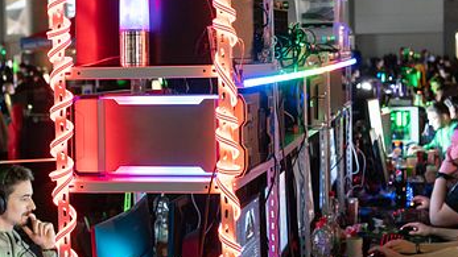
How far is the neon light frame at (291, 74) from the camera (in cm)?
340.4
